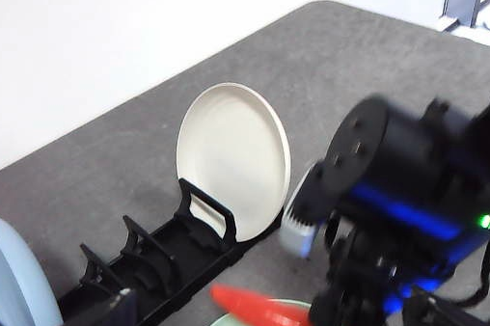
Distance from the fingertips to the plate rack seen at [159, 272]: 17 inches.
